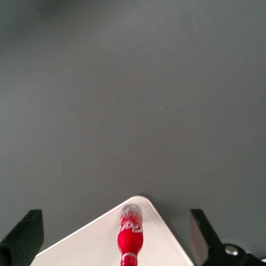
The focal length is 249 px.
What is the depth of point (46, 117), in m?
0.538
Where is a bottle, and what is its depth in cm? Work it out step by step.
Location: (129, 237)
Edge pixels: (117, 239), (143, 239)
Size in the image = 143 - 117 = 26 px
Actual size ≈ 4.7 cm
Distance = focal length · actual size / size in the image = 249 · 4.7 / 26 = 45.0 cm
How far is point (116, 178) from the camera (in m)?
0.556
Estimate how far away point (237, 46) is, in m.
0.514
